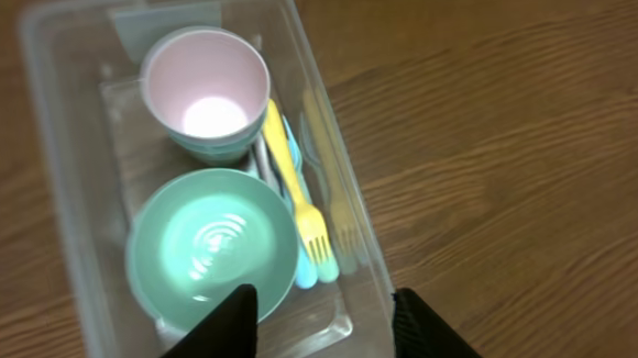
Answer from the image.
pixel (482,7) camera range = 445 mm
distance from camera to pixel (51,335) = 286 mm
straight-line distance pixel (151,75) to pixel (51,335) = 226 mm
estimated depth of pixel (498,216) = 386 mm
